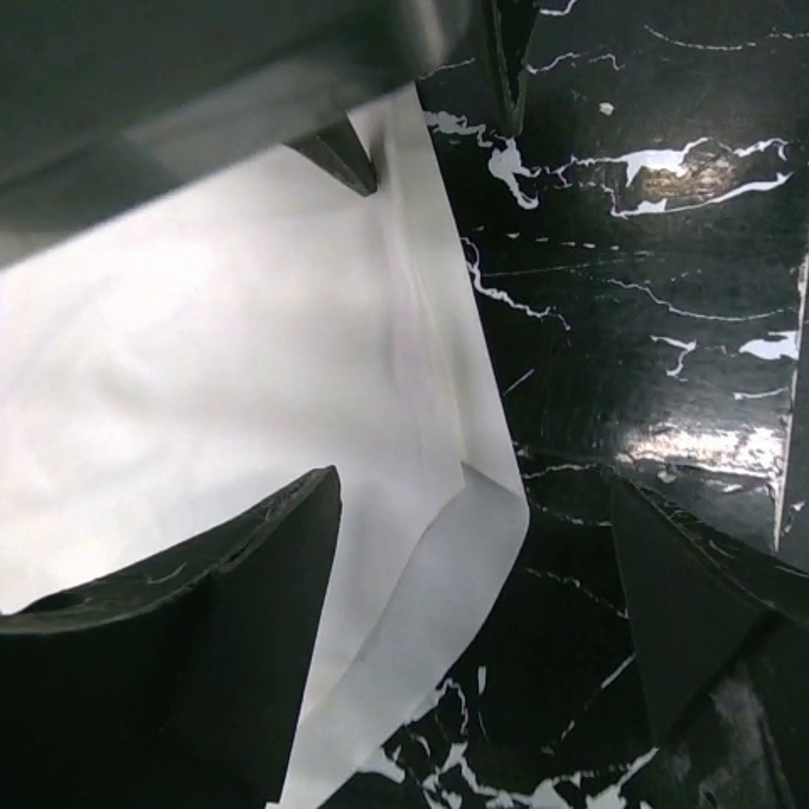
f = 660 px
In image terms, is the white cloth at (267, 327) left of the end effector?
yes

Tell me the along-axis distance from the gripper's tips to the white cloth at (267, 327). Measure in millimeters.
59

